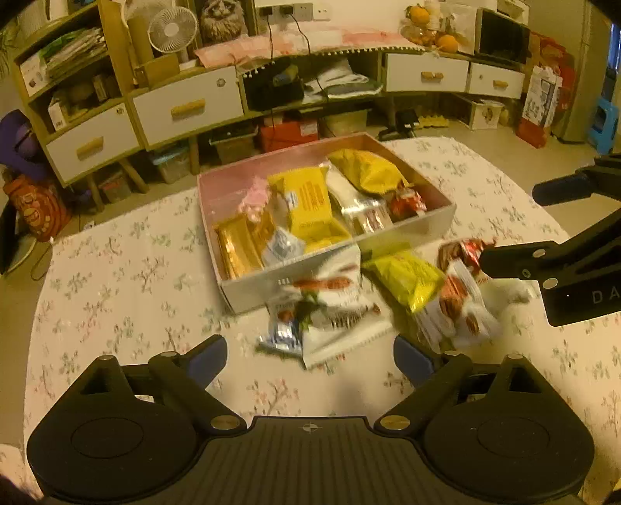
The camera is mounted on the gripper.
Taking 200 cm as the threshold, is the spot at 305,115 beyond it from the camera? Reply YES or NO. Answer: NO
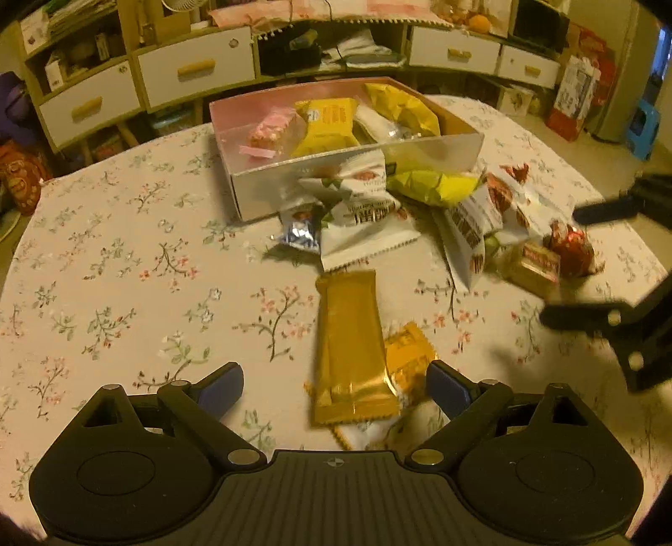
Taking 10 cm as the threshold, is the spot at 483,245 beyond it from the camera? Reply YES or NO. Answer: YES
